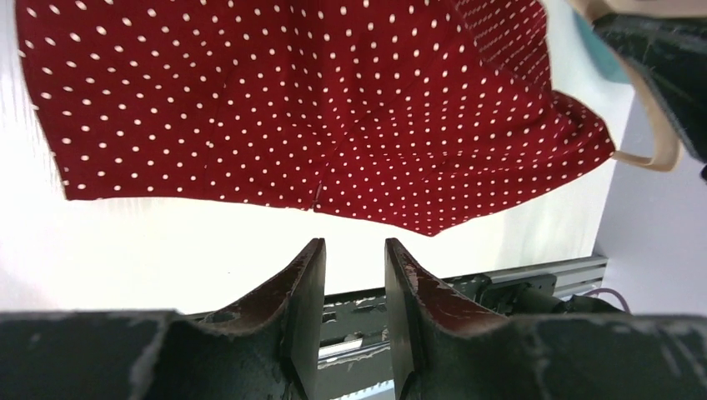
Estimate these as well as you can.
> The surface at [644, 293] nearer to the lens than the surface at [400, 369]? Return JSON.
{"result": false}
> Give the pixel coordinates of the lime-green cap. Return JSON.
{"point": null}
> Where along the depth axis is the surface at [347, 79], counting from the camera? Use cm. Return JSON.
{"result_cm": 26.0}
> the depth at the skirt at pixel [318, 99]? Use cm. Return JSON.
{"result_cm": 27.3}
